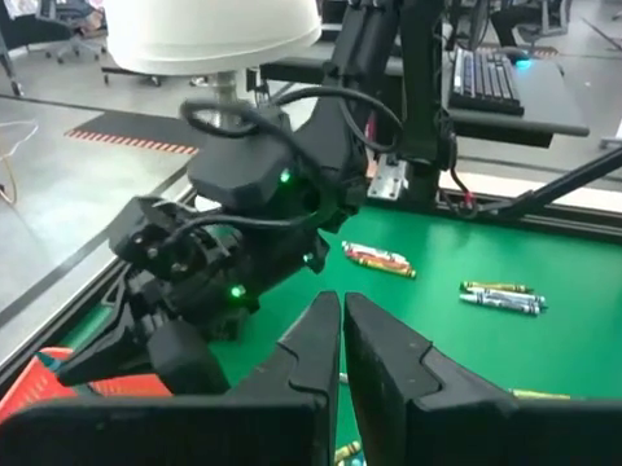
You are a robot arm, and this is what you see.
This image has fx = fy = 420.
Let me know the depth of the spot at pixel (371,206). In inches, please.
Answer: About 28.2 inches from the camera.
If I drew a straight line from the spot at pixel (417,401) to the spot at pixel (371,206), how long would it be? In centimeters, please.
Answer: Estimated: 66.8 centimeters.
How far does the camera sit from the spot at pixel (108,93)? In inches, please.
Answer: Close to 157.1 inches.
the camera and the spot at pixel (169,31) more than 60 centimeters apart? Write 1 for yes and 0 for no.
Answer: 0
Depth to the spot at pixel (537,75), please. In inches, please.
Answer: That's 45.3 inches.
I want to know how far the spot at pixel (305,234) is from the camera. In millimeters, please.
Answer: Estimated at 324 millimeters.
